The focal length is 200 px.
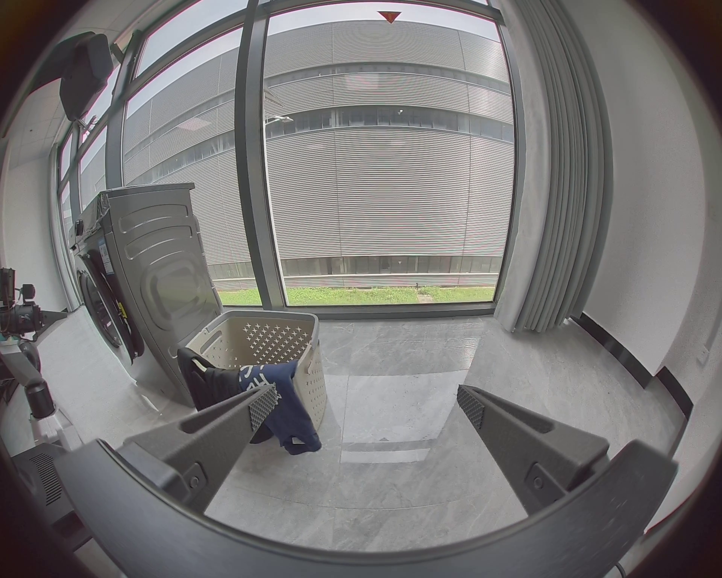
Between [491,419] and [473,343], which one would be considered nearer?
[491,419]

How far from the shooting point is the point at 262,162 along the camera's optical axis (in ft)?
2.87

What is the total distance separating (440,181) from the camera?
922 mm

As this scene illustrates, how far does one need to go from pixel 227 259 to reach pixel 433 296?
53.69 inches

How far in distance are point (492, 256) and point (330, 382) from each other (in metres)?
1.18

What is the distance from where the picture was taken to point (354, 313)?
46.28 inches

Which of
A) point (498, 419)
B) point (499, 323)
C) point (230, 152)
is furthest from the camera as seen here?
point (499, 323)

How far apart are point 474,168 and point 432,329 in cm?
93.8

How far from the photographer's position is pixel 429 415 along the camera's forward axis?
1.973ft

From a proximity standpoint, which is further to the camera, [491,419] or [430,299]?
[430,299]

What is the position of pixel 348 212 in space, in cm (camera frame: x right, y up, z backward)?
(-7.1, 40.9, -101.3)

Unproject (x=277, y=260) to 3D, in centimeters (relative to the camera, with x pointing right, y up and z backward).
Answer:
(-50.5, 17.1, -112.4)

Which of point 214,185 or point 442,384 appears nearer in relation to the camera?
point 442,384

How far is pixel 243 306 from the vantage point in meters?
1.26

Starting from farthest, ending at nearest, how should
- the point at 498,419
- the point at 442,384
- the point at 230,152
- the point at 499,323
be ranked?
the point at 499,323, the point at 230,152, the point at 442,384, the point at 498,419

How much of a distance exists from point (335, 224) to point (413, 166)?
516mm

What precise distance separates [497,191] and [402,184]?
573mm

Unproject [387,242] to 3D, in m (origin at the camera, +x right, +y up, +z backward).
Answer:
(0.149, 0.260, -1.079)

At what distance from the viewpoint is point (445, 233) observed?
1.04 meters

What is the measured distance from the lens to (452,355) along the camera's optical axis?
0.86 m

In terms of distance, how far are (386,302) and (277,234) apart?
782 mm

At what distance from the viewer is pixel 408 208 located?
39.18 inches

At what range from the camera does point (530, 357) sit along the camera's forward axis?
77.3 cm
